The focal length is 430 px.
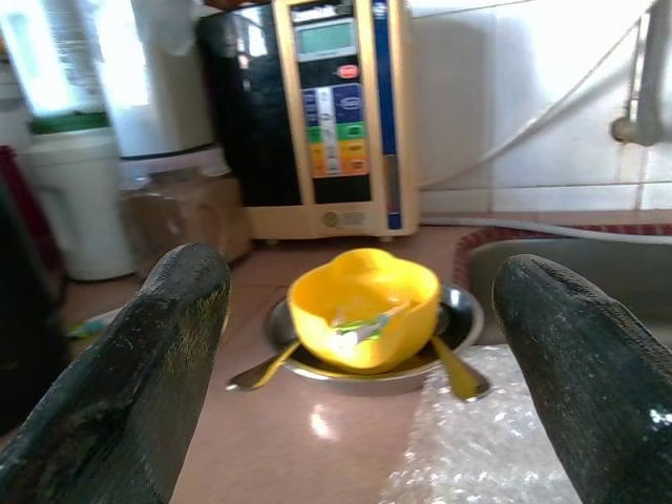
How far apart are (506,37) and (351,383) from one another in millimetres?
509

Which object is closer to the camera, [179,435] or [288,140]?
[179,435]

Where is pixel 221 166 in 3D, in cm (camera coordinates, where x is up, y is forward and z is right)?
(9.3, 47.8, -13.3)

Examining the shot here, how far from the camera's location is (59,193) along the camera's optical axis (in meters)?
0.486

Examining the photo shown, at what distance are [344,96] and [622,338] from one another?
0.443 meters

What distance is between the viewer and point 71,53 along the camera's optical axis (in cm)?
45.8

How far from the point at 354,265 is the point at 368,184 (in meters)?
0.159

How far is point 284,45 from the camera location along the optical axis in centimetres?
46.2

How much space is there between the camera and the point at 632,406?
5.8 centimetres

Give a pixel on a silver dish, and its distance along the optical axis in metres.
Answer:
[460,317], 0.321 metres

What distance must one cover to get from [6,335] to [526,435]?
0.325 m

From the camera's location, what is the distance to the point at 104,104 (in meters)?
0.482

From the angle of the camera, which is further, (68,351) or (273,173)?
(273,173)

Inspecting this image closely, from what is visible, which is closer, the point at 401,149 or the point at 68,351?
the point at 68,351

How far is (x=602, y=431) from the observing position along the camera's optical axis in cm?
6.3

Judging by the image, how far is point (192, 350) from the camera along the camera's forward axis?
0.077m

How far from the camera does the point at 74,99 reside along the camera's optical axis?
0.472 m

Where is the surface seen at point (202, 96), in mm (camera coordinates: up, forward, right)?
(179, 494, -160)
